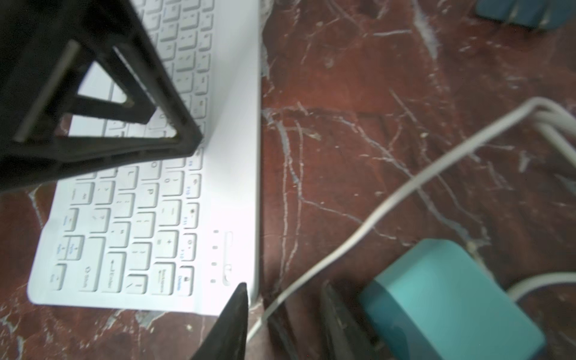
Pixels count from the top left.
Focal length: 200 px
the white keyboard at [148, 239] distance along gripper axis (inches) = 1.2
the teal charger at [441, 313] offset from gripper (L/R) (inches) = 2.2 to the right
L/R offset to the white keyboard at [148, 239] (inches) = 3.2 to the left
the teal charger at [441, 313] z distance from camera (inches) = 2.9
